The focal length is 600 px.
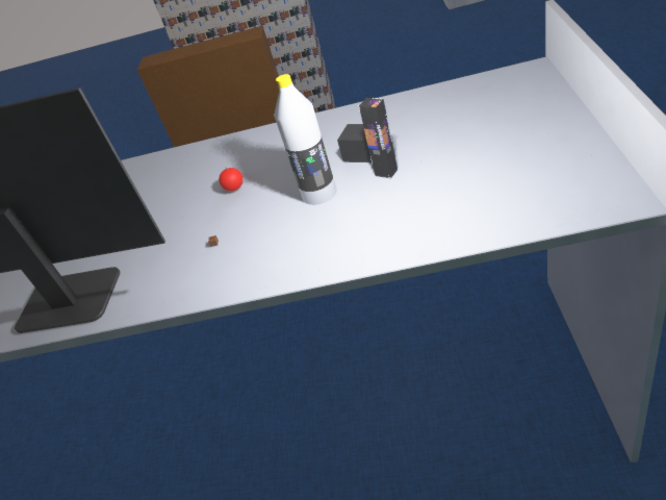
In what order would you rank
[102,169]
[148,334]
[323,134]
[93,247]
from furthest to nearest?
1. [148,334]
2. [323,134]
3. [93,247]
4. [102,169]

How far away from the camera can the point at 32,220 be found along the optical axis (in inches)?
48.67

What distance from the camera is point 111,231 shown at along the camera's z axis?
1.254 metres

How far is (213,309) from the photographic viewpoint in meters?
1.265

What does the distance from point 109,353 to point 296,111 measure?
175.0 cm

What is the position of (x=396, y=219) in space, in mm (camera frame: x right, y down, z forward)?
(142, -68, 1335)

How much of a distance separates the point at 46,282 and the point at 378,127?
2.662ft

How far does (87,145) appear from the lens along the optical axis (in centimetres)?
111.5

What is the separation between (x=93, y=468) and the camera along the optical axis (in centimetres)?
218.1

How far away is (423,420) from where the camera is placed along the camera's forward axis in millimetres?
2008

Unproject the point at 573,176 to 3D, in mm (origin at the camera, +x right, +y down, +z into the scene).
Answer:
(520, -158, 1300)

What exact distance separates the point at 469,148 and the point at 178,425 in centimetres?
148.7

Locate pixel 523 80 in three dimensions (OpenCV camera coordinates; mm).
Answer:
(522, -462, 1644)

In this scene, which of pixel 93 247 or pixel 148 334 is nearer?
pixel 93 247

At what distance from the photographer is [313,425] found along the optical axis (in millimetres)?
2094

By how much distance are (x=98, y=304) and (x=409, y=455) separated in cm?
110.2

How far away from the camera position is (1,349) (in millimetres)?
1327

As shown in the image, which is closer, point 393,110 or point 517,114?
point 517,114

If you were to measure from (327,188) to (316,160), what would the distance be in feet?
0.267

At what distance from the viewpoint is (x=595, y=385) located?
6.395 feet

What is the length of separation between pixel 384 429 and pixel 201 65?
1734 mm

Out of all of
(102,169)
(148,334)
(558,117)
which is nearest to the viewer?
(102,169)

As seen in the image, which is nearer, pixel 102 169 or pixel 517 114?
pixel 102 169
